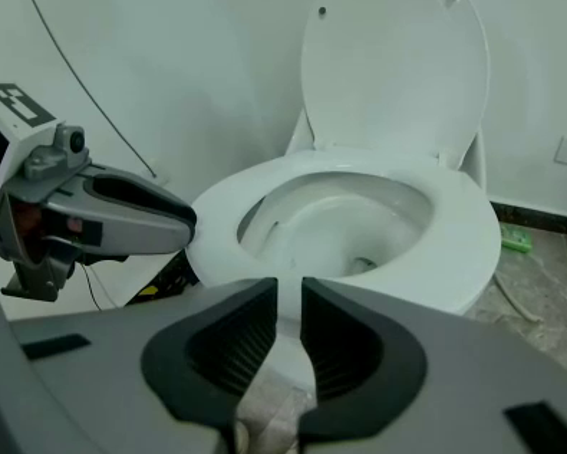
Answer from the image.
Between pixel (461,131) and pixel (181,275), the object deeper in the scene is pixel (181,275).
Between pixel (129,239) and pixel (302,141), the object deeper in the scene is pixel (302,141).
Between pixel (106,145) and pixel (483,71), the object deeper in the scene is pixel (106,145).
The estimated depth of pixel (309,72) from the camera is 39.2cm.
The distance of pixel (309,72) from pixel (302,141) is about 16.3cm.
